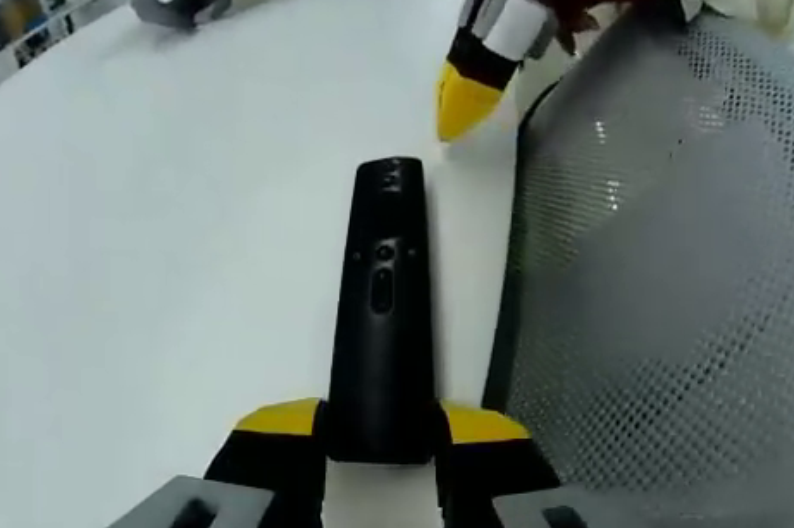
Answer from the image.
[request] Would the long black remote control near column 379, row 410 go between two walls 8 cm apart? (Y/N)
[reply] Y
